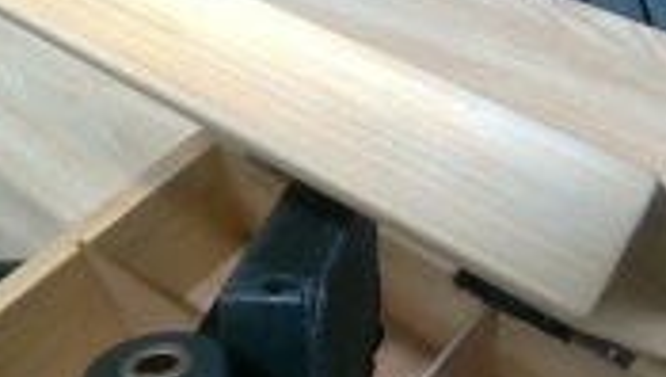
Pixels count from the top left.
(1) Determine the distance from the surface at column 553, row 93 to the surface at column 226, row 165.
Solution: 0.198 m
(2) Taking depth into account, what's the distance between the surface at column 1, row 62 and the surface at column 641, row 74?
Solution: 0.383 m
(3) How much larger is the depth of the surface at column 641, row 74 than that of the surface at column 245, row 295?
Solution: 0.386 m
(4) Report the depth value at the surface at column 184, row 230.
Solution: 0.362 m
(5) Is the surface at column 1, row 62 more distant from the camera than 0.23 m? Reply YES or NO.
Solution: YES
